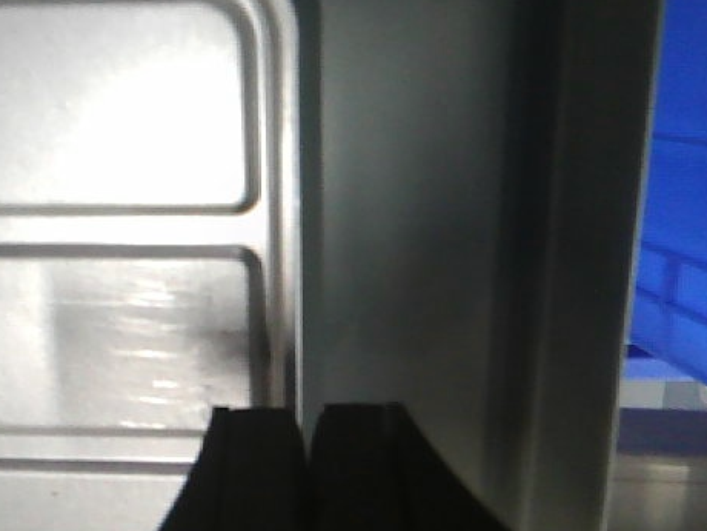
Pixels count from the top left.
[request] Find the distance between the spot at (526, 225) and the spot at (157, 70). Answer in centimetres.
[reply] My estimate is 7.6 cm.
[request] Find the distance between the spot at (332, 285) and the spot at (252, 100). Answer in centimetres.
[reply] My estimate is 4.0 cm.
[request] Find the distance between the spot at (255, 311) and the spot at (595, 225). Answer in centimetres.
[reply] My estimate is 6.5 cm.
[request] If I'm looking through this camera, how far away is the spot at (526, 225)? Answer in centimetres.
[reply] Roughly 15.1 cm from the viewpoint.
